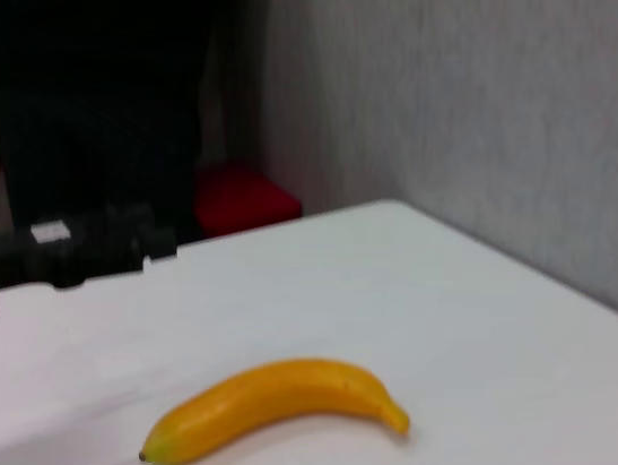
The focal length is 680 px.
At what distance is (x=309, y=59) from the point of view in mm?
1101

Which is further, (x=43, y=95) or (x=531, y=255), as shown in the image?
(x=43, y=95)

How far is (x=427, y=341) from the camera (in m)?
0.614

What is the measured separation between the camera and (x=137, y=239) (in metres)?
0.422

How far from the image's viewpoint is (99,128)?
1.209 m

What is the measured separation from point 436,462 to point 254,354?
0.646ft

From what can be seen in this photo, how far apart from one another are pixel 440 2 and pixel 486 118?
0.142 meters

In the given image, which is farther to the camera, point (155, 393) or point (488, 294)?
point (488, 294)

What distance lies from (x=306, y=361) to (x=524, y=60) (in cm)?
36.6

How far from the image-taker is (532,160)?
27.21 inches

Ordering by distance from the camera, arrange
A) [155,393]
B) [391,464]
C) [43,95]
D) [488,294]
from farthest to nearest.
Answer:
1. [43,95]
2. [488,294]
3. [155,393]
4. [391,464]

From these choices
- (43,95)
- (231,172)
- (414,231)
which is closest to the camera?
(414,231)

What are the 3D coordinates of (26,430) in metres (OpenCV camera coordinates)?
(-0.216, 0.151, 0.529)

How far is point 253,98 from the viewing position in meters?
1.363

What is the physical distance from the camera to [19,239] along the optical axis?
1.363 feet

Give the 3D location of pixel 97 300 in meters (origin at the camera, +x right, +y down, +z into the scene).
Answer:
(-0.222, 0.071, 0.721)

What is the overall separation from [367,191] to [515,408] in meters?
0.545

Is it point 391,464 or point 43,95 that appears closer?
point 391,464

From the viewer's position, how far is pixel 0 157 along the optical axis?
122.7 centimetres

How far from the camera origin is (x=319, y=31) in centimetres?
104.6

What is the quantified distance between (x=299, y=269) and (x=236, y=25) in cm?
75.2

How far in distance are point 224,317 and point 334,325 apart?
111 millimetres

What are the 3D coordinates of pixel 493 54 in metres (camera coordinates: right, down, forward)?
(0.189, -0.183, 0.708)
